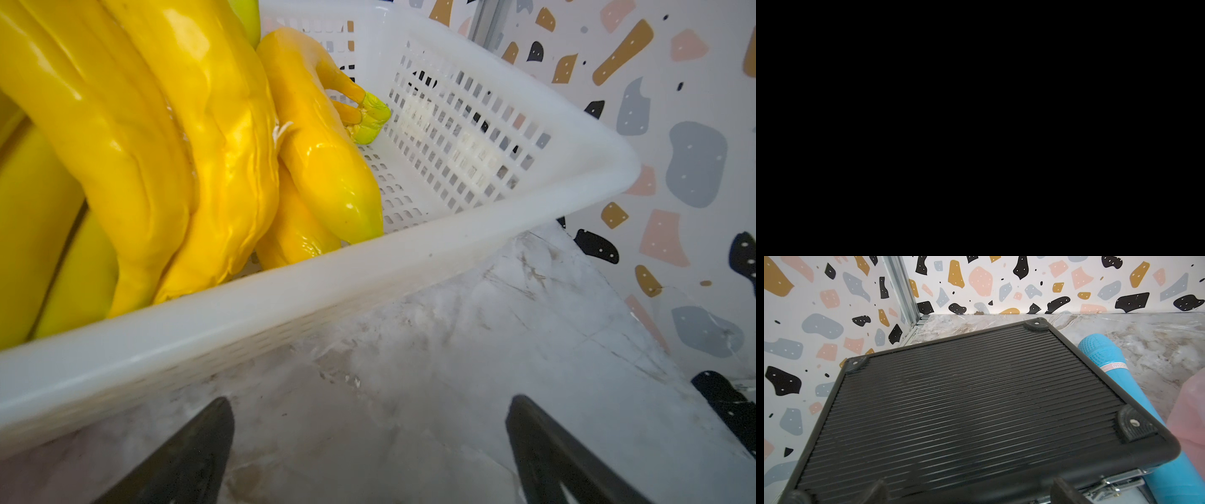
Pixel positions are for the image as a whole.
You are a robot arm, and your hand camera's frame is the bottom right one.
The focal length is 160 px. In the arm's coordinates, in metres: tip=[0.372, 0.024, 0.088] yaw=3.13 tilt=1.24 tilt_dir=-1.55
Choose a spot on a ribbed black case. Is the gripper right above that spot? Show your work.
Ribbed black case: at (965, 405)
Spot straight below the gripper: (970, 493)
Error right in the image: about -0.004 m
Error up in the image: about 0.067 m
Image right, in the arm's axes = (cos(yaw), sin(yaw)) = (cos(3.13), sin(3.13)) = (-1.000, 0.012)
Image up, in the arm's axes = (-sin(yaw), cos(yaw)) = (-0.012, -1.000)
Move = error right * image right + error up * image up = -0.004 * (-1.000, 0.012) + 0.067 * (-0.012, -1.000) = (0.003, -0.067) m
Goal = tip + move = (0.372, 0.024) + (0.003, -0.067) = (0.375, -0.043) m
Length of the move = sqrt(0.003^2 + (-0.067)^2) = 0.067 m
Lined up (within 0.02 m)? 0.067 >= 0.02, so no
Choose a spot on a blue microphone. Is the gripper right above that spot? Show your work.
Blue microphone: at (1111, 362)
Spot straight below the gripper: (970, 493)
Error right in the image: about 0.172 m
Error up in the image: about 0.133 m
Image right, in the arm's axes = (cos(yaw), sin(yaw)) = (cos(3.13), sin(3.13)) = (-1.000, 0.012)
Image up, in the arm's axes = (-sin(yaw), cos(yaw)) = (-0.012, -1.000)
Move = error right * image right + error up * image up = 0.172 * (-1.000, 0.012) + 0.133 * (-0.012, -1.000) = (-0.174, -0.131) m
Goal = tip + move = (0.372, 0.024) + (-0.174, -0.131) = (0.198, -0.107) m
Length of the move = sqrt((-0.174)^2 + (-0.131)^2) = 0.218 m
Lined up (within 0.02 m)? 0.218 >= 0.02, so no
